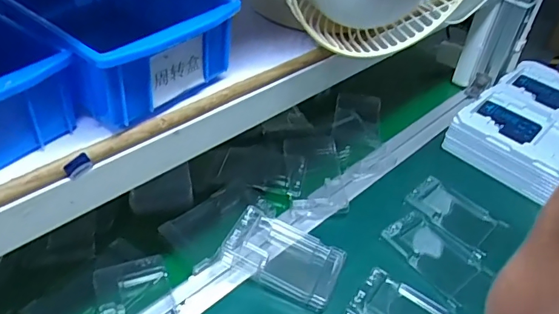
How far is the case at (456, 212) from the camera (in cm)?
62.7
